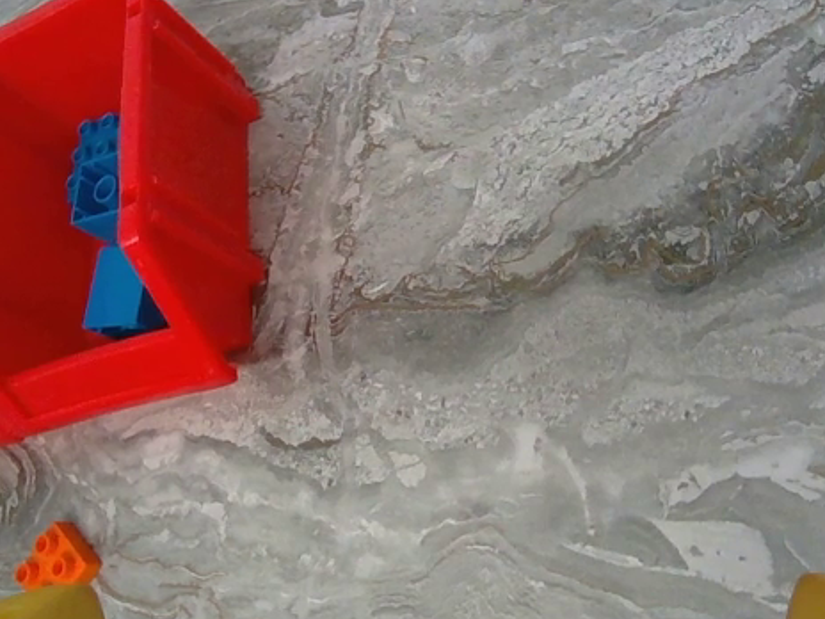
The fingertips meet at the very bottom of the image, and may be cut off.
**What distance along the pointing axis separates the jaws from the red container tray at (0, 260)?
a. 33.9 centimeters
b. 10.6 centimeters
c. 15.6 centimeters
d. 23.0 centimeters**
d

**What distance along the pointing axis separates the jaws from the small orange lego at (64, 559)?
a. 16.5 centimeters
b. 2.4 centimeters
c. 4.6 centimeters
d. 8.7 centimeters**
a

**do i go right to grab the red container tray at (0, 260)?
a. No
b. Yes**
a

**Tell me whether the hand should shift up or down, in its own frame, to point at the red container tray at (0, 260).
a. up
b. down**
b

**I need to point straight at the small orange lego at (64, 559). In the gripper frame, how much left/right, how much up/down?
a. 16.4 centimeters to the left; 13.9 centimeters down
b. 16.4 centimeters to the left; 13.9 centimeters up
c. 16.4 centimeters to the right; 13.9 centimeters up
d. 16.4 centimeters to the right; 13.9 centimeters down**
a

